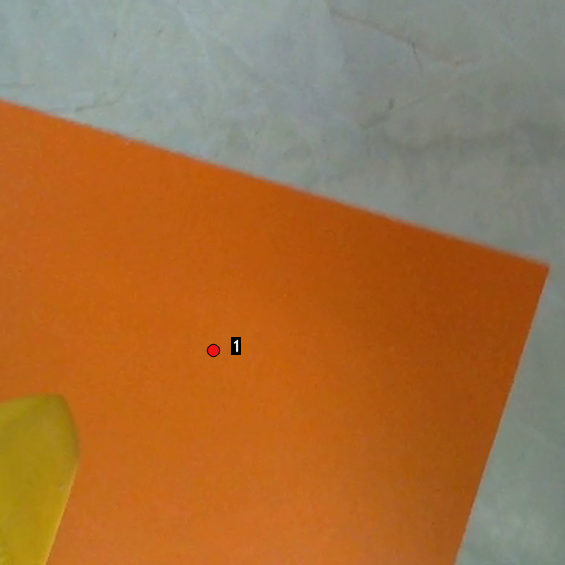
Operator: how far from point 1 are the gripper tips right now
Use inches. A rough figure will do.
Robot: 2
